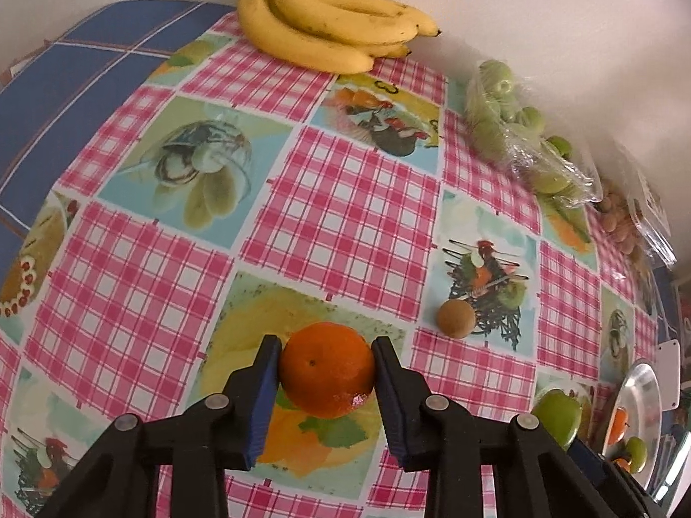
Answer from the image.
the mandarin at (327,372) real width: 3.3 cm
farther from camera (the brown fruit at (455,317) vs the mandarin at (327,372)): the brown fruit
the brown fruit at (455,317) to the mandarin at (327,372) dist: 11.7 cm
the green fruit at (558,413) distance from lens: 11.9 cm
